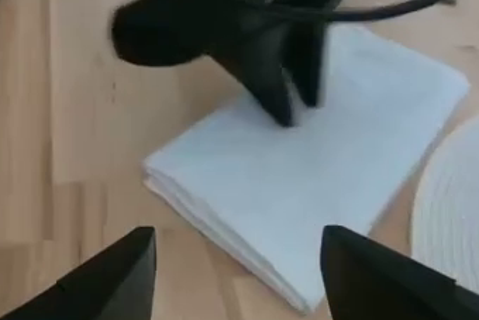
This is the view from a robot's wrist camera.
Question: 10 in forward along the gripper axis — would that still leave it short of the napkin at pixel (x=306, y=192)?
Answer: No

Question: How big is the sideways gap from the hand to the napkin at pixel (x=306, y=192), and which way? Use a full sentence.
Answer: Lining my fingers up with the napkin at pixel (x=306, y=192) takes a sideways move of 2.2 in to the right.

